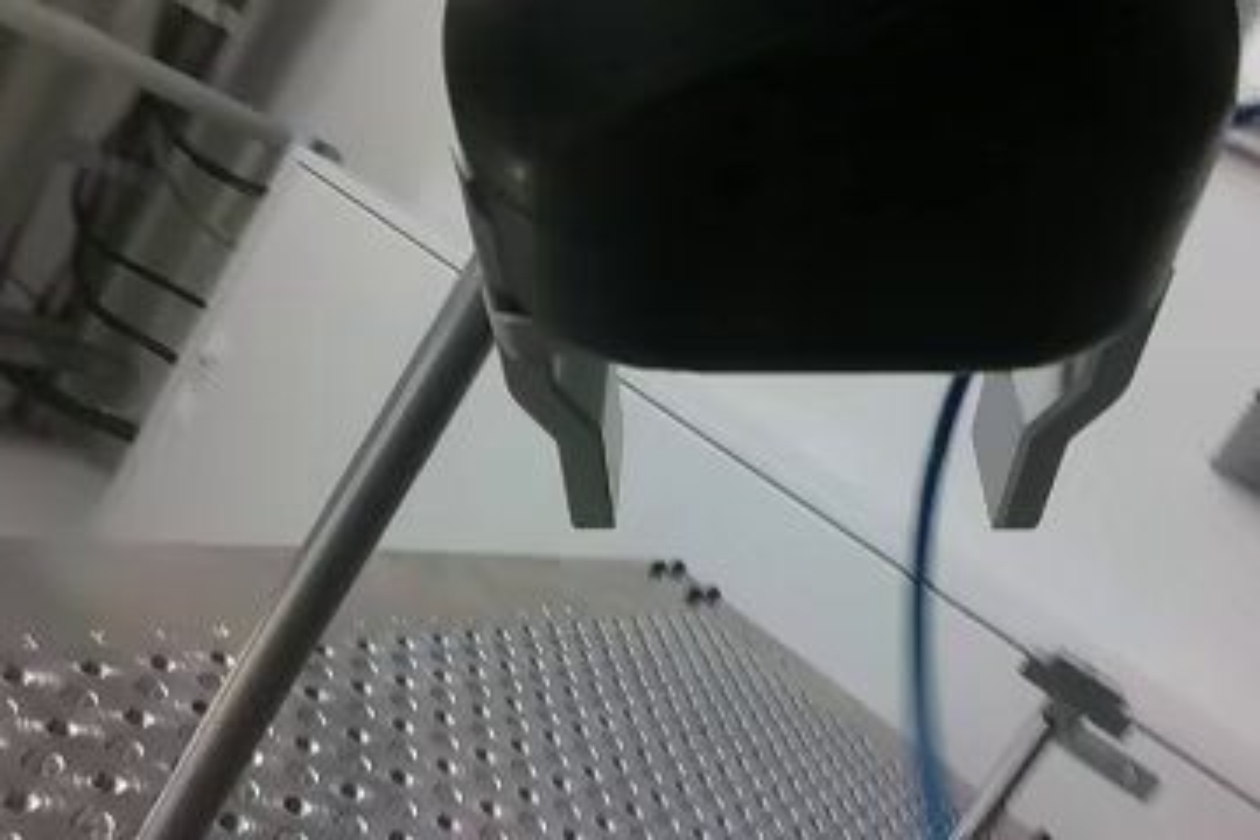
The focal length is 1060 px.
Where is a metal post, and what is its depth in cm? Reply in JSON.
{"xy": [390, 456], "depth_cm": 20.1}
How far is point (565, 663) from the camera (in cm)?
44.8
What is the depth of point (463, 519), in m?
1.328
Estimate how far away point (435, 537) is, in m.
1.345
